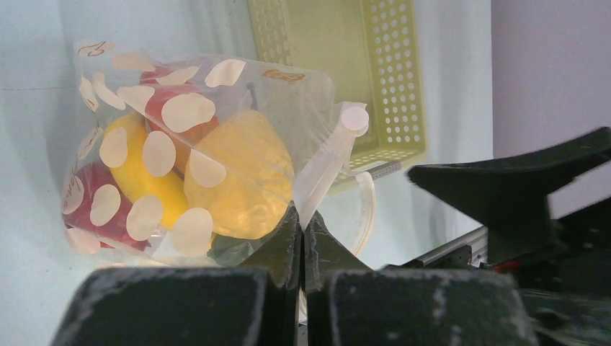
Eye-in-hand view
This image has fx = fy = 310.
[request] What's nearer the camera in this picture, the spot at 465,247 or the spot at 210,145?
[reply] The spot at 210,145
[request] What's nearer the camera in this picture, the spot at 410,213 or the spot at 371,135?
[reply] The spot at 371,135
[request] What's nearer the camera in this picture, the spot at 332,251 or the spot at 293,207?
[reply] The spot at 332,251
